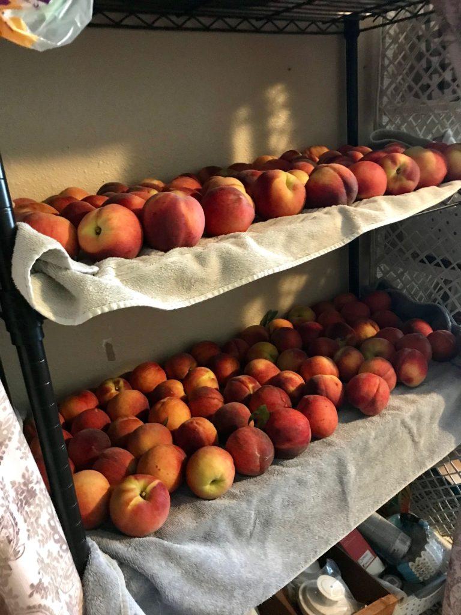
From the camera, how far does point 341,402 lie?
0.99 metres

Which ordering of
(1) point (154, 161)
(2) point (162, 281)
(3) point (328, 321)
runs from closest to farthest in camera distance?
(2) point (162, 281), (1) point (154, 161), (3) point (328, 321)

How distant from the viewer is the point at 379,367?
3.33 ft

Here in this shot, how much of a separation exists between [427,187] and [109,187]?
23.9 inches

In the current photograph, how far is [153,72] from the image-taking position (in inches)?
38.9

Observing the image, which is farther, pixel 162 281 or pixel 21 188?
pixel 21 188

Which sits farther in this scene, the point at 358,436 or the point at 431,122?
the point at 431,122

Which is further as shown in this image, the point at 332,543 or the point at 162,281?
the point at 332,543

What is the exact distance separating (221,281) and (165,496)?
352mm

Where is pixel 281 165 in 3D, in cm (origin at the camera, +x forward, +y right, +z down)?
(98, 10, -29)

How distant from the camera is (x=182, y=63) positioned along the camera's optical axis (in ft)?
3.33

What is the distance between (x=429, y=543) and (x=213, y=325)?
2.51 ft

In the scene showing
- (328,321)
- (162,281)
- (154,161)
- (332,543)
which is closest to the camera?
(162,281)

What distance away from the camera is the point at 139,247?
2.19ft

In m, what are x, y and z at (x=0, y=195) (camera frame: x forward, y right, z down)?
(0.50, -0.24, -0.12)

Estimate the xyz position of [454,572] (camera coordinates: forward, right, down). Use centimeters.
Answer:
(103, 48, 57)

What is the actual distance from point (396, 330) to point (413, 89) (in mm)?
609

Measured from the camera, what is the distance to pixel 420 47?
117 centimetres

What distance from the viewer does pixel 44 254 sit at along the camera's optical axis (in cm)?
51

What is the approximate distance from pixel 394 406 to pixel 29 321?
0.74 m

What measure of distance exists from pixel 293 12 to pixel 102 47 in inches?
17.1

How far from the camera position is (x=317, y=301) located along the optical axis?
1.43m

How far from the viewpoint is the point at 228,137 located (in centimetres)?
113
